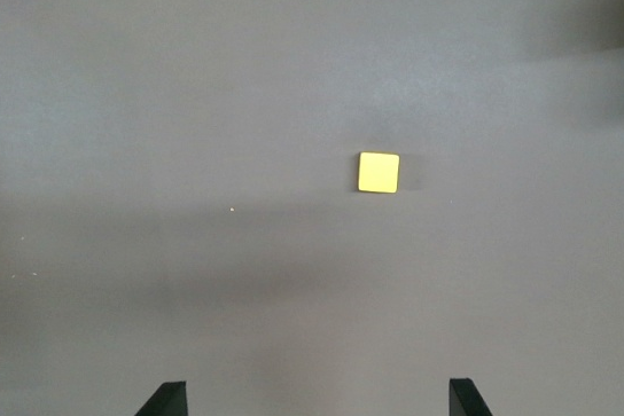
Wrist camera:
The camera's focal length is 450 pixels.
Q: Can you confirm the yellow block lies to the right of the end effector?
A. No
B. Yes
A: B.
Q: Is the yellow block beyond where the jaws end up after a 900 mm advance along their pointing direction?
A. No
B. Yes
A: A.
Q: For pointing straight at the yellow block, is the needed shift up or down in the camera frame?
A. down
B. up
A: B.
